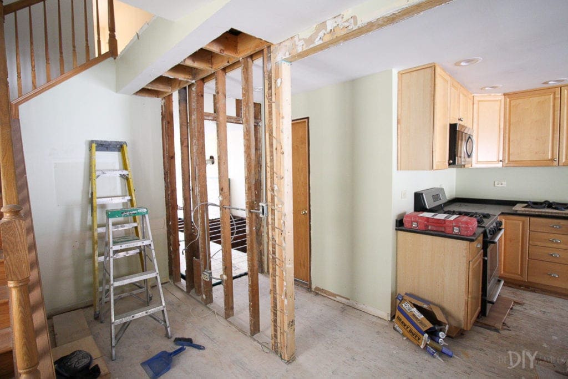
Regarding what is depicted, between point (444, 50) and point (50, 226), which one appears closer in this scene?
point (444, 50)

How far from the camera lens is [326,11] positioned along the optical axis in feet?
4.93

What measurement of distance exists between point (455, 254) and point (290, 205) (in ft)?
4.77

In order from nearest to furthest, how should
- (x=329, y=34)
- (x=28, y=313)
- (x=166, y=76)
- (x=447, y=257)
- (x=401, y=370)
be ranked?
1. (x=28, y=313)
2. (x=329, y=34)
3. (x=401, y=370)
4. (x=447, y=257)
5. (x=166, y=76)

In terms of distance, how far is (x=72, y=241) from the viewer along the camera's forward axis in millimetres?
2846

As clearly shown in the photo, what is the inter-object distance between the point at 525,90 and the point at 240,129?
17.0ft

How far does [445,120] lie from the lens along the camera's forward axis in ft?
8.34

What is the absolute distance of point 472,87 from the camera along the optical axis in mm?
2990

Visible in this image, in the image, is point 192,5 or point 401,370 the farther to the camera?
point 401,370

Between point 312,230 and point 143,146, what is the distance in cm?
217

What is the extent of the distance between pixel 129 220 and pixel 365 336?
2.71m

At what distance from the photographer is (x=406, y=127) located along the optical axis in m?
2.49

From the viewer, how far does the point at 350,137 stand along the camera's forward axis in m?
2.75

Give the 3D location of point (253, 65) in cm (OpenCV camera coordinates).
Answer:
(-26, -104, 234)

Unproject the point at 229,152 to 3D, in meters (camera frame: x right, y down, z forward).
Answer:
(-1.41, -0.96, 7.20)

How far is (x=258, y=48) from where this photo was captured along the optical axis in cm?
200

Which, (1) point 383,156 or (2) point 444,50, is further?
(1) point 383,156

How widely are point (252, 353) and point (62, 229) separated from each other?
2241 millimetres

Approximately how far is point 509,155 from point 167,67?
12.7ft

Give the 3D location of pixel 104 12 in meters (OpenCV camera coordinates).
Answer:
(-2.35, -2.31, 3.65)

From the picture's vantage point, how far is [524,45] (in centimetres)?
194

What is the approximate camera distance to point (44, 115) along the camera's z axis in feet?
8.67

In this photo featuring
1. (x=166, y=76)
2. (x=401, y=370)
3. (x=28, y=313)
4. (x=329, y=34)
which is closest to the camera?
(x=28, y=313)
